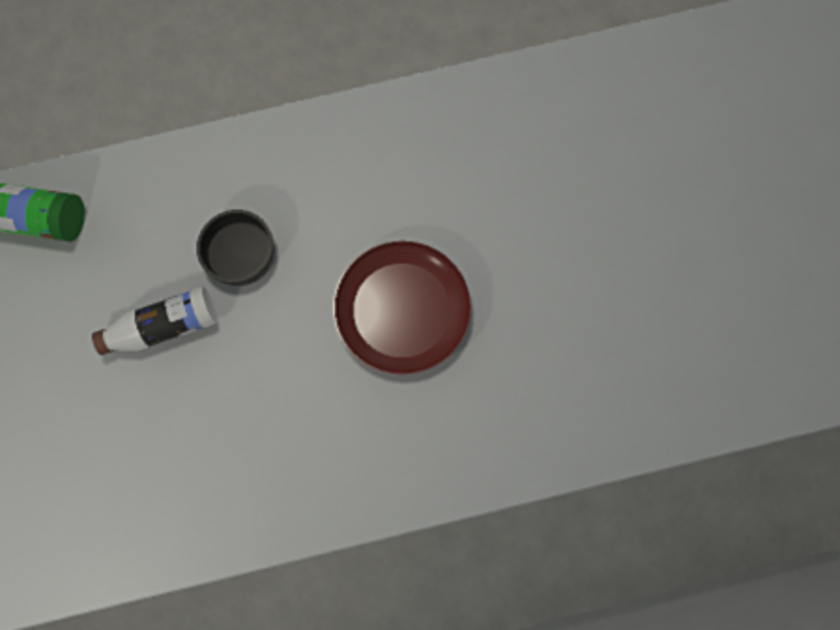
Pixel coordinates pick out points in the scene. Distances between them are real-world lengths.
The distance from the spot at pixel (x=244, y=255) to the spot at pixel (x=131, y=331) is 16.4 centimetres.
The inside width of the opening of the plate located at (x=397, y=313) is 16.3 centimetres.
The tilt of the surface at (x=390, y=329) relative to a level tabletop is 0 degrees.
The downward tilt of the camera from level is 77 degrees.
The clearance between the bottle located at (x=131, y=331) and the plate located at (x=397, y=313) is 14.4 centimetres.
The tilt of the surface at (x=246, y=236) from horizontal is 0 degrees.
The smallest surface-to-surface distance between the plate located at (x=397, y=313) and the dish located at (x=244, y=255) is 8.9 centimetres.
